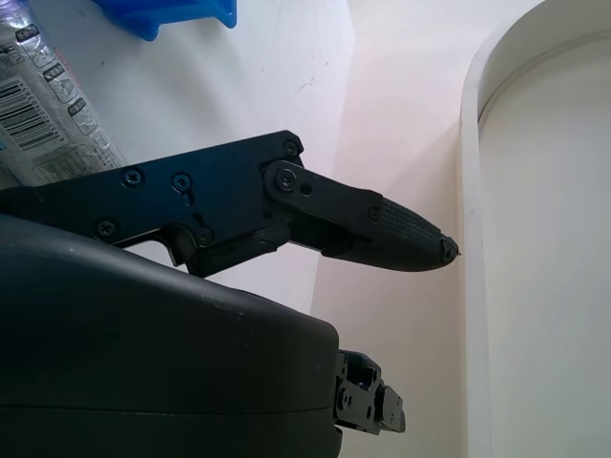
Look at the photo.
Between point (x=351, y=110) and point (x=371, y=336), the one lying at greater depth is point (x=351, y=110).
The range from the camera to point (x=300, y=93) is 44.6 centimeters.
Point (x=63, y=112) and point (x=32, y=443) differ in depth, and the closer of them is point (x=32, y=443).
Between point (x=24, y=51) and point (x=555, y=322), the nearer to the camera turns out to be point (x=24, y=51).
